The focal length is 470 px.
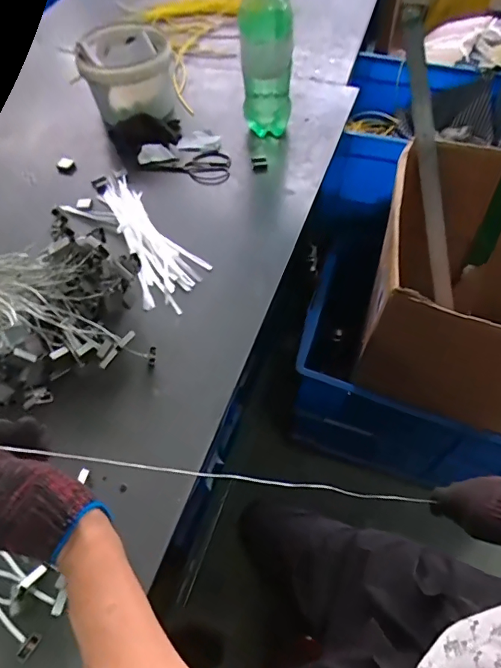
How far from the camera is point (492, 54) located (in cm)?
105.8

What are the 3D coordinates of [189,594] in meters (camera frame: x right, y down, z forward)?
(-0.144, 0.614, 1.075)

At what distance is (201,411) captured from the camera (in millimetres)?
703

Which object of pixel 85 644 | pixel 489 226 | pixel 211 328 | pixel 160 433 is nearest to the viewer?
pixel 85 644

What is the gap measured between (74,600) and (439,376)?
74.9cm

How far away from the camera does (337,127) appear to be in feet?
3.173

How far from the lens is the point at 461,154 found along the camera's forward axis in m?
0.907

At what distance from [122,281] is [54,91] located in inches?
30.09

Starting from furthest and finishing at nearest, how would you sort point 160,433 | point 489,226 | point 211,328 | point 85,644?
point 489,226 → point 211,328 → point 160,433 → point 85,644

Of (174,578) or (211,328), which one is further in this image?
(174,578)

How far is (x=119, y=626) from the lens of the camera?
0.316 m

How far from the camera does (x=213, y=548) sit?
1.097m

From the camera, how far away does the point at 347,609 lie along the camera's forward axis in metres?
0.502

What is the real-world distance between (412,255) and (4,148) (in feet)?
3.144

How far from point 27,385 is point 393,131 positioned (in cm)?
103.5

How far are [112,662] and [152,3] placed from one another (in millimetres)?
1473

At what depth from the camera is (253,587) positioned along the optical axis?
1.065 meters

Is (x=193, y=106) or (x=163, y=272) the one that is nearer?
(x=163, y=272)

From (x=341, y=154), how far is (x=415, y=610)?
0.912 metres

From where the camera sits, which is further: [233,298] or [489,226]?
[489,226]

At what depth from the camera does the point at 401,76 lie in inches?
41.57

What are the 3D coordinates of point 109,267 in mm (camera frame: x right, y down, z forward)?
(-207, -96, 699)

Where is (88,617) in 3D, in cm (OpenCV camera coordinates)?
(-11.3, 19.8, 31.7)
